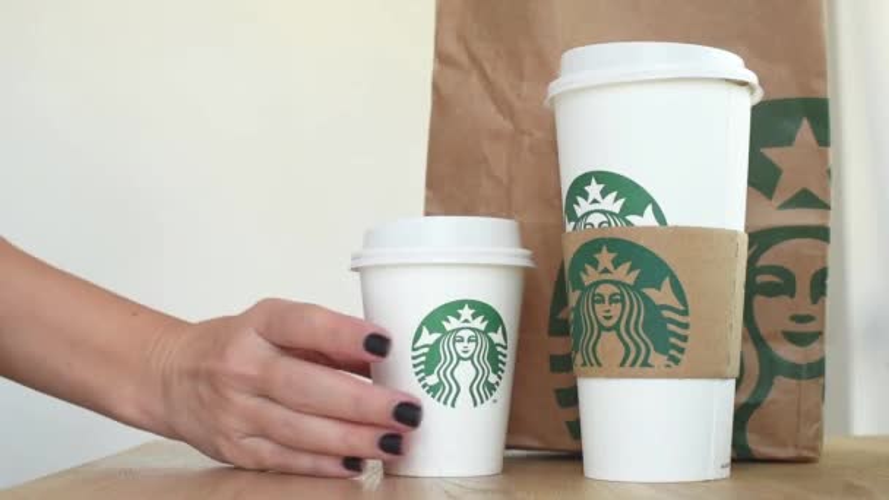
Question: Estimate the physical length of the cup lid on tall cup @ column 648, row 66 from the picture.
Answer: Somewhere around 8.0 centimetres.

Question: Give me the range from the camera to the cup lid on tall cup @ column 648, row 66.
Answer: That's 71.8 centimetres.

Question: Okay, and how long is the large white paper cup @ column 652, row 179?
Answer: 18.0 centimetres end to end.

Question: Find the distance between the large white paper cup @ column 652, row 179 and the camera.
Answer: I'd say 71.8 centimetres.

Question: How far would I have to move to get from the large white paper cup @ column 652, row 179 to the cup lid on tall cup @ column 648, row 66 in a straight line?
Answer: Estimated: 4.6 centimetres.

